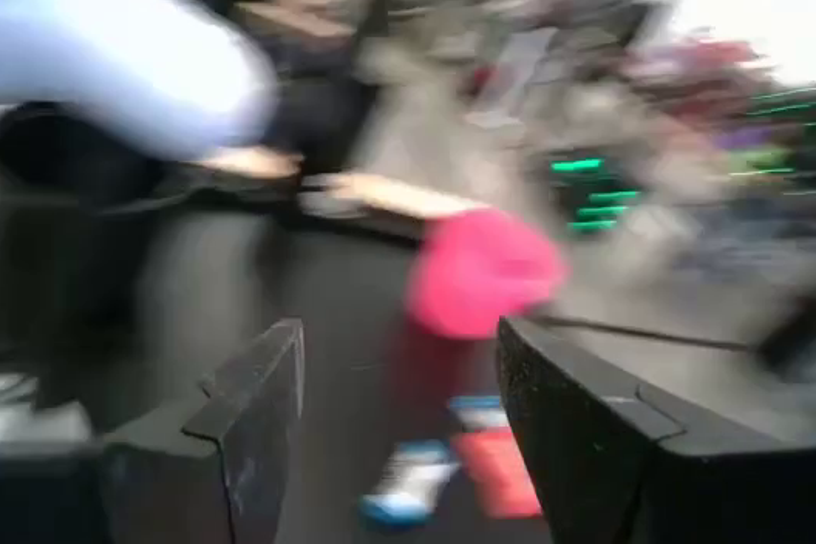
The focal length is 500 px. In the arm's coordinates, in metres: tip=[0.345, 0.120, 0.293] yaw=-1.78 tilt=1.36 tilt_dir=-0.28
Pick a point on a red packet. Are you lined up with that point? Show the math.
Red packet: at (486, 448)
Going straight down, the gripper lands: below the picture
Gap right in the picture ~ 0.236 m
Gap up in the picture ~ 0.233 m
Picture right, in the arm's axes = (cos(yaw), sin(yaw)) = (cos(-1.78), sin(-1.78)) = (-0.208, -0.978)
Picture up, in the arm's axes = (-sin(yaw), cos(yaw)) = (0.978, -0.208)
Move = gap right * picture right + gap up * picture up = 0.236 * (-0.208, -0.978) + 0.233 * (0.978, -0.208) = (0.179, -0.279) m
Goal = tip + move = (0.345, 0.120) + (0.179, -0.279) = (0.524, -0.159) m
Length of the move = sqrt(0.179**2 + (-0.279)**2) = 0.331 m
Lined up (within 0.02 m)? 0.331 >= 0.02, so no
